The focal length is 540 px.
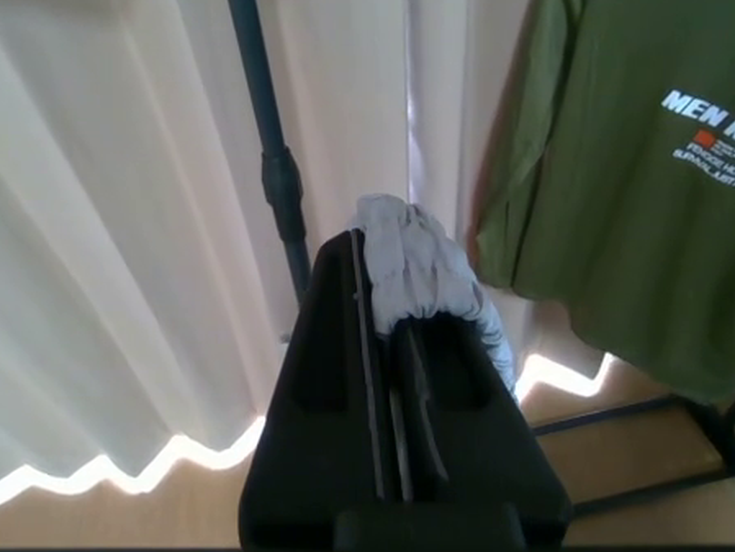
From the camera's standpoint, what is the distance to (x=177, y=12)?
1.771 feet

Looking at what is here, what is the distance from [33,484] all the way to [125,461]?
0.223m

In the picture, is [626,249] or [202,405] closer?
[626,249]

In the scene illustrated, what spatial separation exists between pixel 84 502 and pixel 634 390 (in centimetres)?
120.0

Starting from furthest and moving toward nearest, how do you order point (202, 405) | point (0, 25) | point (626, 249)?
point (202, 405), point (626, 249), point (0, 25)

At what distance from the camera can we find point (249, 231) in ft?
2.490

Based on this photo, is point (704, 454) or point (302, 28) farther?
point (704, 454)

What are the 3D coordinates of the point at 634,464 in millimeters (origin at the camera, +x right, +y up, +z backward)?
(527, -374, -1083)

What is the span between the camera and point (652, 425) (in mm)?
1136

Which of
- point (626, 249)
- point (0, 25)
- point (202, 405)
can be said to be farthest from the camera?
point (202, 405)

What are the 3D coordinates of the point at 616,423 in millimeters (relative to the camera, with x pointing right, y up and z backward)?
(519, -309, -1145)

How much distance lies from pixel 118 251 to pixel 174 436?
1.776ft

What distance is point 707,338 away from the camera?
70.4cm

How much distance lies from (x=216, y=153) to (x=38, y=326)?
17.46 inches

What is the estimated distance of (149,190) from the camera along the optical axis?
69.5 cm

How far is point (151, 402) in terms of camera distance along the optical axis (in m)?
1.031

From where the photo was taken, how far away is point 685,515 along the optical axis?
3.320ft

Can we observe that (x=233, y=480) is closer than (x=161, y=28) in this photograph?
No

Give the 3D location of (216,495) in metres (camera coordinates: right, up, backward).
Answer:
(-0.313, -0.453, -1.072)

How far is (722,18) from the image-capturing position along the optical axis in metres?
0.495

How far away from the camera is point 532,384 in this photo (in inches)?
48.13

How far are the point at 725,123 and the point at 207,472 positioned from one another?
41.85 inches

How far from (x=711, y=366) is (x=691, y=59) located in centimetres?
40.4
